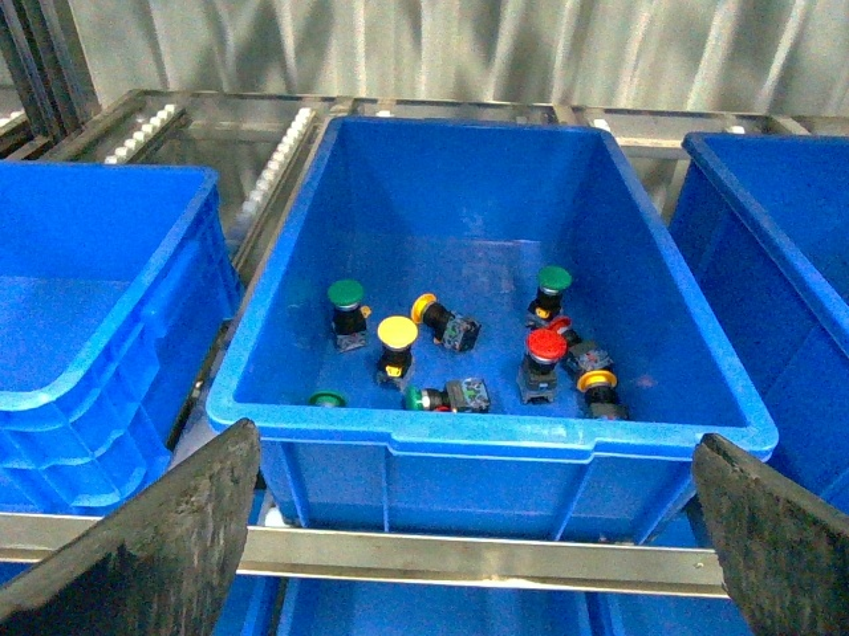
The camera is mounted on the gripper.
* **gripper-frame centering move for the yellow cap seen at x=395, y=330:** left: 36 millimeters, then down: 208 millimeters
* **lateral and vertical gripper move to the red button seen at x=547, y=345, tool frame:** right: 115 millimeters, then down: 211 millimeters
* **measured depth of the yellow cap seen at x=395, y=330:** 546 millimeters
